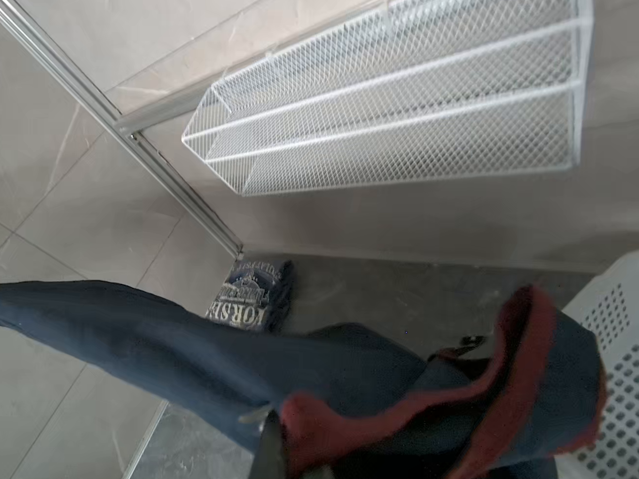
Q1. In this image, is point (280, 216) over 35 cm away from the camera?
A1. yes

Q2. In this image, is point (133, 218) over 120 cm away from the camera?
A2. no

Q3. In this image, is point (158, 420) over 100 cm away from the camera?
A3. no

